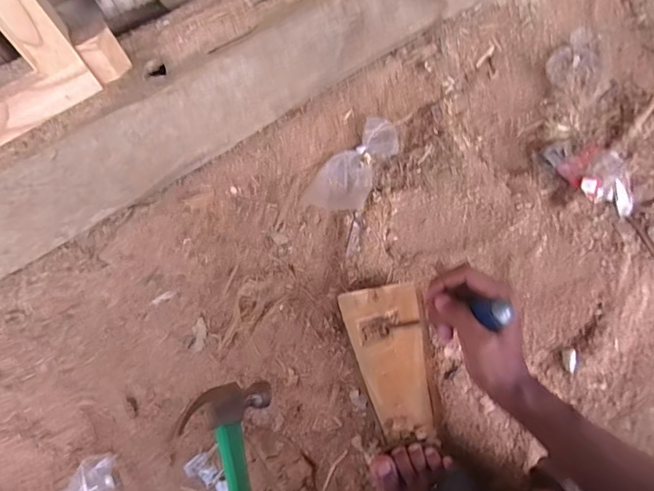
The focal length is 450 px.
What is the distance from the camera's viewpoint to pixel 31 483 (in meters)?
0.57

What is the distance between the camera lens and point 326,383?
23.35 inches

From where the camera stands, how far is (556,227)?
631 millimetres

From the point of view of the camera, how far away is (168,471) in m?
0.57

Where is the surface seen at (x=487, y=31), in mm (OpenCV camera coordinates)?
(266, -355, 745)

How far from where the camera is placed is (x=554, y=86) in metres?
0.70

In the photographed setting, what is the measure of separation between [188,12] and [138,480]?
2.093ft

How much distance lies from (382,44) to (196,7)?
0.930ft

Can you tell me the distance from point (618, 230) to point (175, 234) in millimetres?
627

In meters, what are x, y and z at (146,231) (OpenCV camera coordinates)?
(-0.270, -0.021, 0.673)

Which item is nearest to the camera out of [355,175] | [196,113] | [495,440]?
[495,440]

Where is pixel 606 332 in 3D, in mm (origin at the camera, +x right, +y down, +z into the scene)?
(355, 110, 572)

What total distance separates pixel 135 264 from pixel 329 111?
15.08 inches

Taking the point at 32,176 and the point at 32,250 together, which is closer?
the point at 32,176

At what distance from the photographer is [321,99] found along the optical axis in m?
0.73

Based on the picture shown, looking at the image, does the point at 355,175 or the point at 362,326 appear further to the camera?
the point at 355,175

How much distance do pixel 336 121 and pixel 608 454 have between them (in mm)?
560

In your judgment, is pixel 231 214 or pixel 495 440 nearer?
pixel 495 440

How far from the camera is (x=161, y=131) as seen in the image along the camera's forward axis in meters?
0.62

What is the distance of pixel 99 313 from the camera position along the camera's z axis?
650 mm

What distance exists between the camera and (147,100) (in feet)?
1.92

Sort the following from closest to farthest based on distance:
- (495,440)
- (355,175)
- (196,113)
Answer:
(495,440), (196,113), (355,175)

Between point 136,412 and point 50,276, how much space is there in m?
0.25
